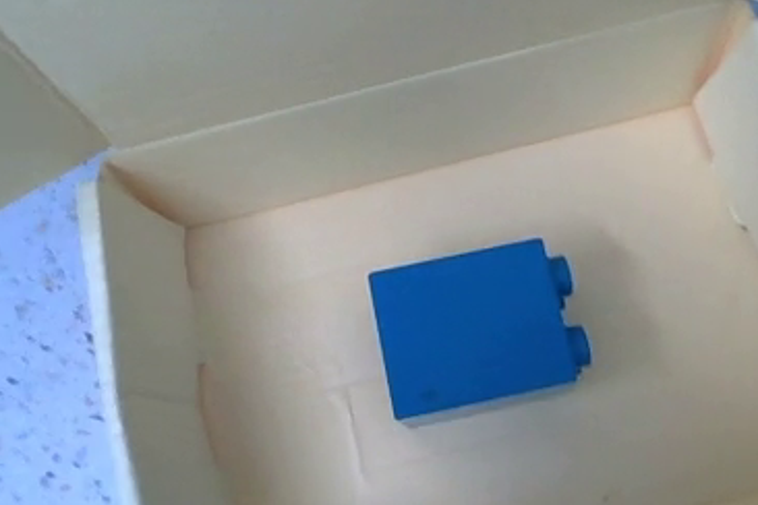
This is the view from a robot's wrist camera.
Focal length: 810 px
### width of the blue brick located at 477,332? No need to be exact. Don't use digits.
Four centimetres

